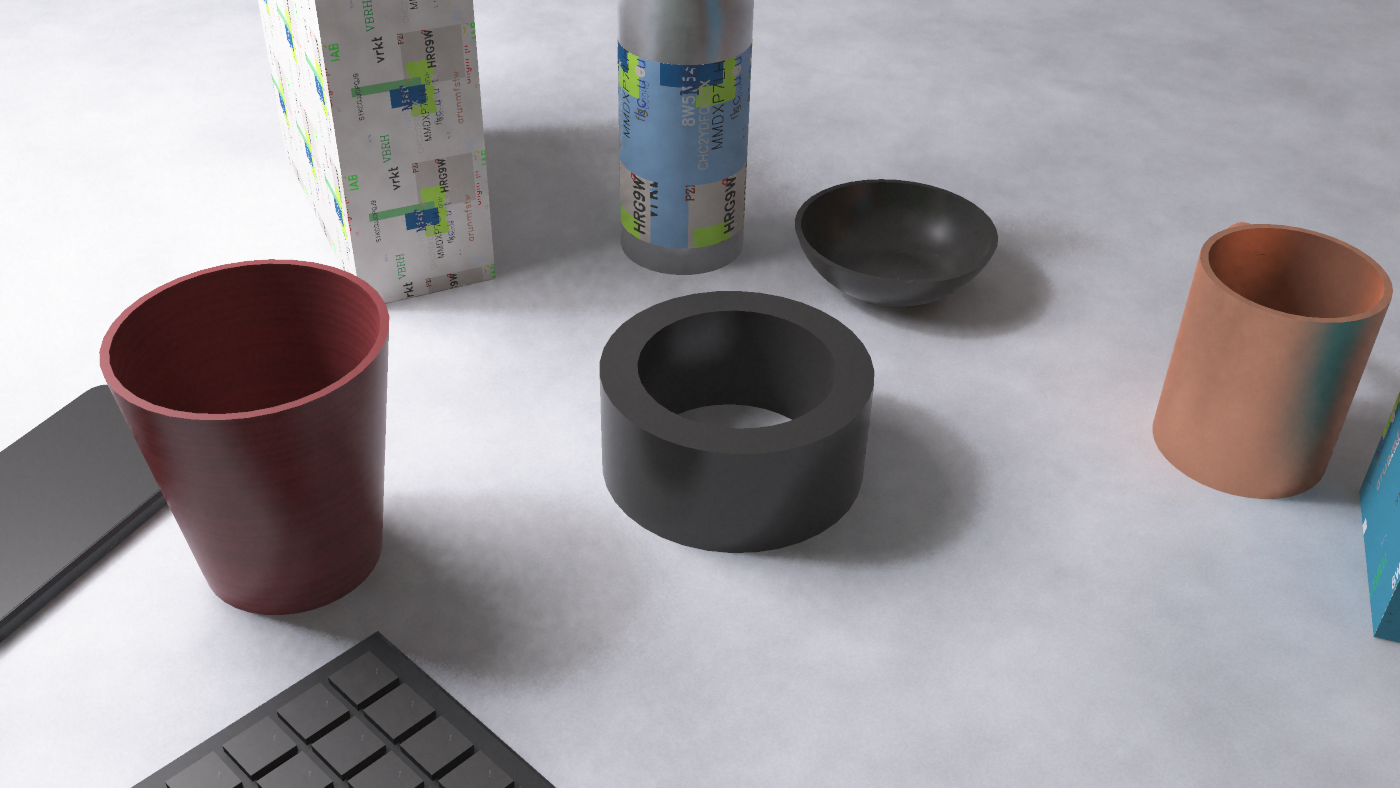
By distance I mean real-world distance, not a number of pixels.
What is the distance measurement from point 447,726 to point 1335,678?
0.982ft

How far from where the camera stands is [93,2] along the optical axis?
925 millimetres

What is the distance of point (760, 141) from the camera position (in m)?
0.786

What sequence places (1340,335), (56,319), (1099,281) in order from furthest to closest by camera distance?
(1099,281) → (56,319) → (1340,335)

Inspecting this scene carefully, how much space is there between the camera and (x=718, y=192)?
65.2 centimetres

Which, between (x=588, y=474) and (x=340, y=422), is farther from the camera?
(x=588, y=474)

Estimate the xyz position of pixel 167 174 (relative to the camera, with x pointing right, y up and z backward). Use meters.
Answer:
(-0.283, 0.117, -0.742)

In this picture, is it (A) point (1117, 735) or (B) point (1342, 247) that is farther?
(B) point (1342, 247)

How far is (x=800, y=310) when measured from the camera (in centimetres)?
56.5

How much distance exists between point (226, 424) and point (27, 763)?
0.420ft

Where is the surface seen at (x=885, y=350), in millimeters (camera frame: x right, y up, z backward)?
(83, 20, -627)

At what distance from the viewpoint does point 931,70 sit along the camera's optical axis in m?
0.866

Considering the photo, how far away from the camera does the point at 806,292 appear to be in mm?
664

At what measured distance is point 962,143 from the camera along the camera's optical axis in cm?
78.9

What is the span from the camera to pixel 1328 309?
0.559 meters

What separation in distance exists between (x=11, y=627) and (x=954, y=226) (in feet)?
1.455

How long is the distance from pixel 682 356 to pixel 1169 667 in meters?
0.220
